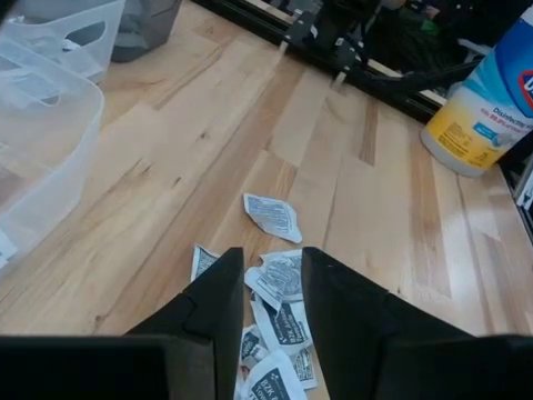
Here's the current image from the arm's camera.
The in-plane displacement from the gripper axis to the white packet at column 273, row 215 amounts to 0.6 in to the right and 2.4 in down.
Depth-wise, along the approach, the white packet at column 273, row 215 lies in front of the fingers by 7.6 in.
